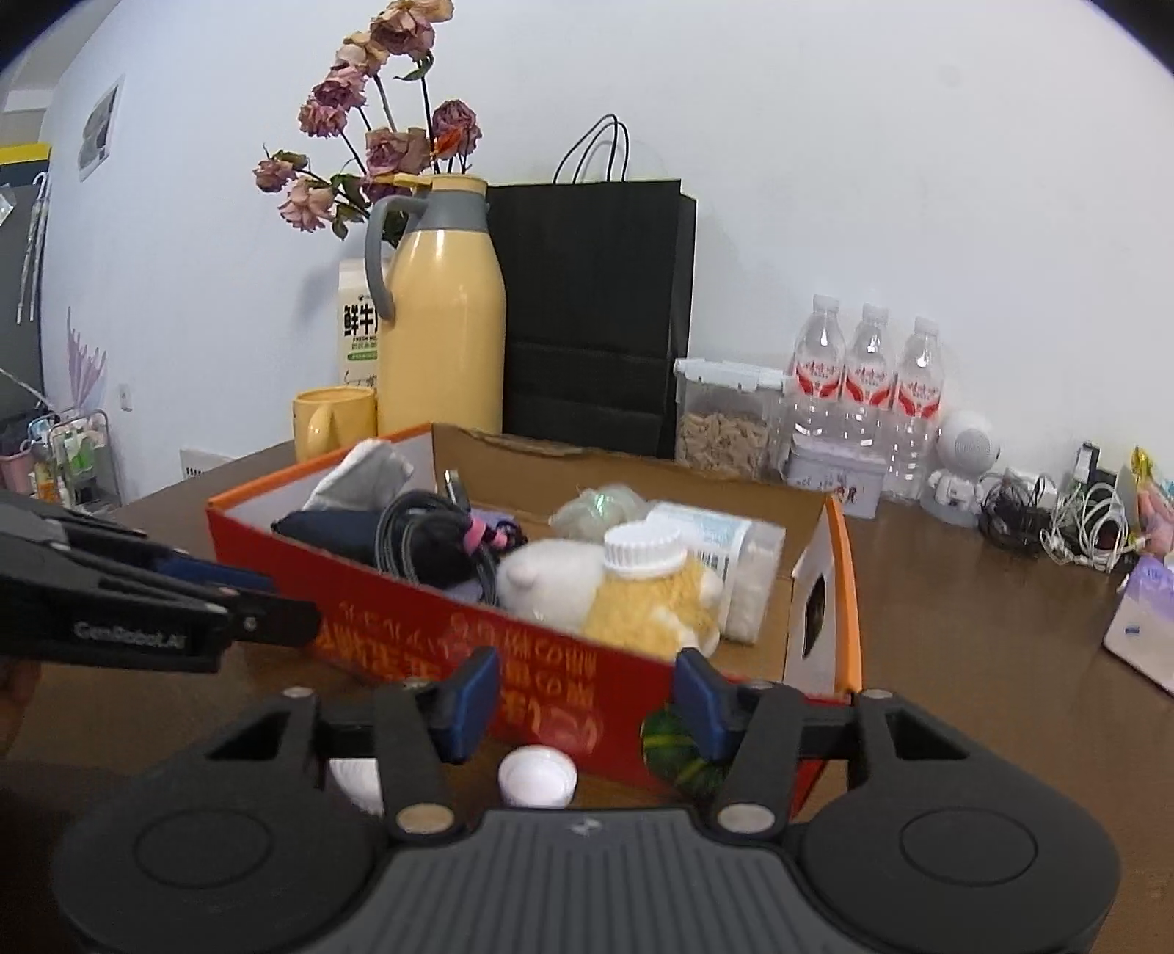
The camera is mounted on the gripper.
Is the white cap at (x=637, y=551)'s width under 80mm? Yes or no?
yes
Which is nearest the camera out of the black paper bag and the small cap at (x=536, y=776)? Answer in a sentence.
I'd say the small cap.
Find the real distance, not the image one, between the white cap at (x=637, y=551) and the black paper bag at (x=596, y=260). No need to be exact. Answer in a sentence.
I get 429mm.
